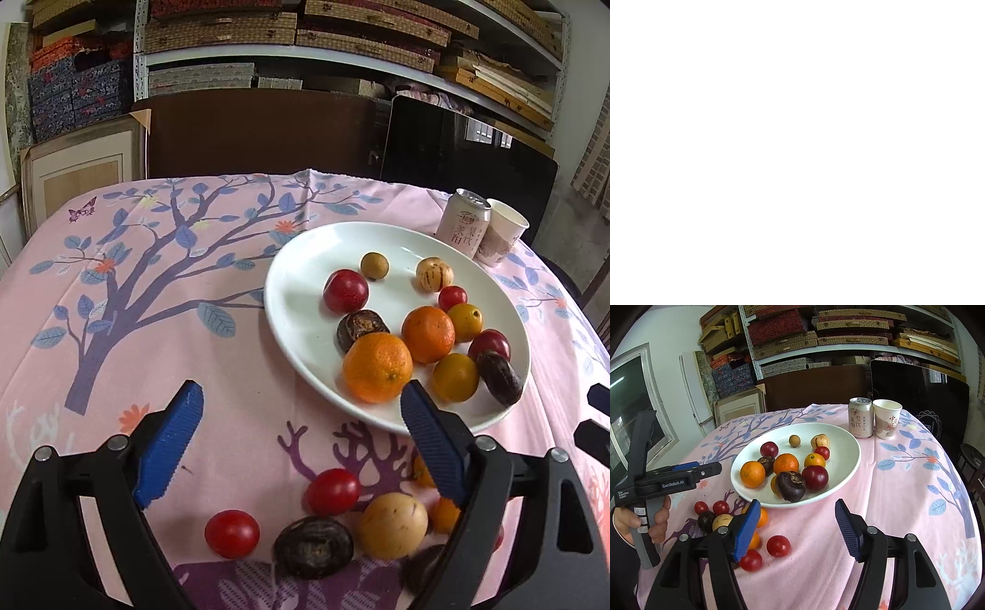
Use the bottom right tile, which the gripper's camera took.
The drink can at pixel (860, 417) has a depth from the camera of twenty-nine centimetres.
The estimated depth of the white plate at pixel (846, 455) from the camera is twenty-six centimetres.
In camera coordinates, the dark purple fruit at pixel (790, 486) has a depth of eighteen centimetres.
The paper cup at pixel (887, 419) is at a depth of twenty-six centimetres.
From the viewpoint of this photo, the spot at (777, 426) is forty-seven centimetres away.
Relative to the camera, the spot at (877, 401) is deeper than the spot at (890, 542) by twenty-two centimetres.
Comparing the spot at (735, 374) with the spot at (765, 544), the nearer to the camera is the spot at (765, 544).
